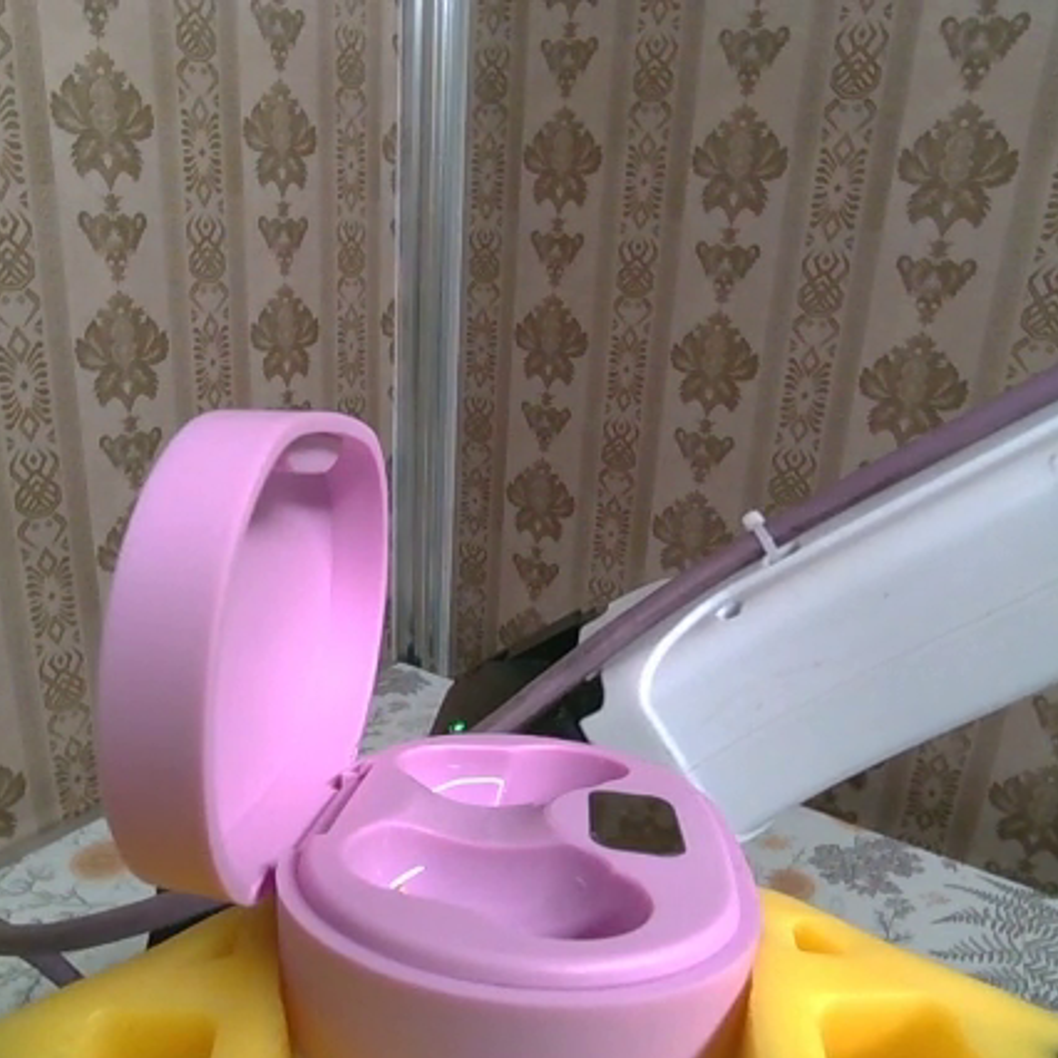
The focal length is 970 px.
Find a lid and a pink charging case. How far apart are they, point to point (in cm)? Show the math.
Lid: at (185, 763), depth ≈ 6.4 cm
Pink charging case: at (594, 895), depth ≈ 7.9 cm
Offset across the image ≈ 3.2 cm
Depth offset = 7.9 − 6.4 = 1.5 cm
Straight-line distance = √(offset across the image² + depth offset²) = √(3.2² + 1.5²) = 3.5 cm
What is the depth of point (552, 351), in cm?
78.7
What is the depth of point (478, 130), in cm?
76.8
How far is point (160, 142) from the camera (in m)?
0.605
